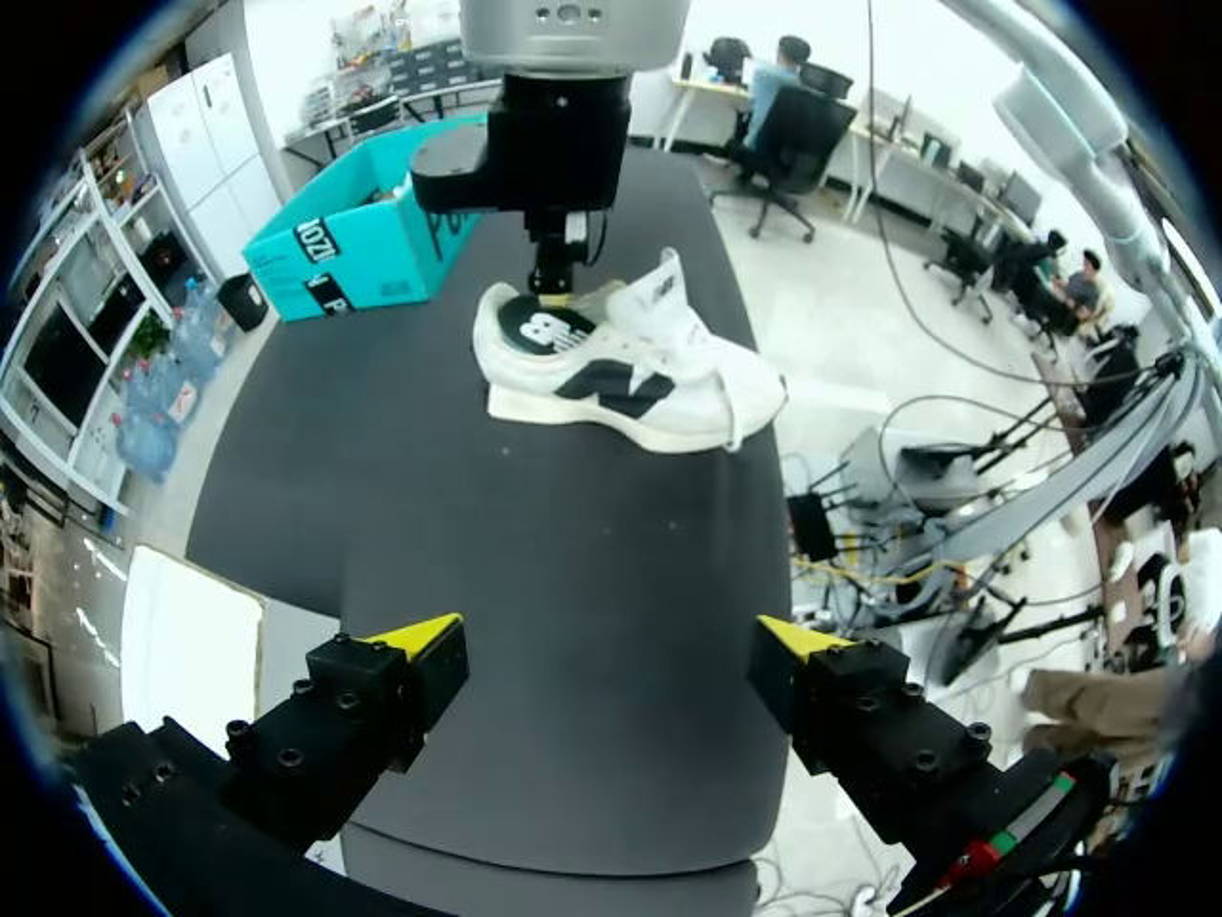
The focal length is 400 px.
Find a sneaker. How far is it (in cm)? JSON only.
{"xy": [625, 362], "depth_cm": 31.0}
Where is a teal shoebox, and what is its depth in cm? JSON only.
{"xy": [337, 253], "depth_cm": 35.6}
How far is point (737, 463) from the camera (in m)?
0.37
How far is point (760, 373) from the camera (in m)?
0.35
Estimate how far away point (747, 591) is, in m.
0.32
